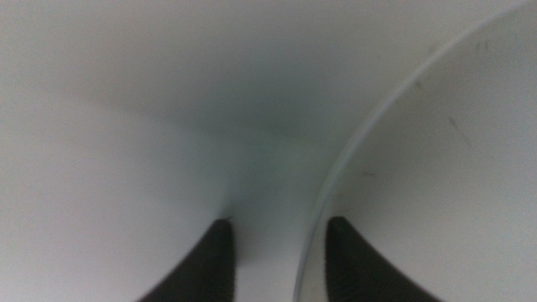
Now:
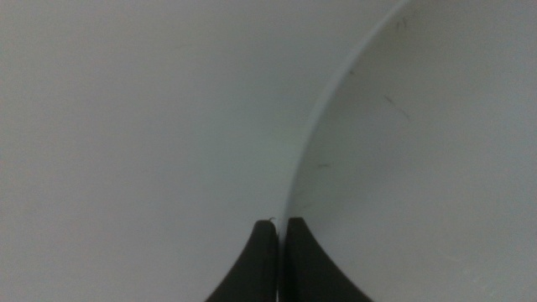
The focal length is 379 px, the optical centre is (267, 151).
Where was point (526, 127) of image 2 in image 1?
out of view
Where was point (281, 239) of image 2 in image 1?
on the gripper
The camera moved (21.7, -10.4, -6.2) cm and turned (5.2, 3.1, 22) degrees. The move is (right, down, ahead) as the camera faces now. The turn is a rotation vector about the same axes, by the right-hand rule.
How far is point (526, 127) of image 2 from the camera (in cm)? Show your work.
Match in image 1: out of view, so can't triangulate
Depth ≈ 14.2 cm
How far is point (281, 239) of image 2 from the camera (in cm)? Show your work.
Match in image 1: it moves with the camera, so can't triangulate
Depth ≈ 11.6 cm
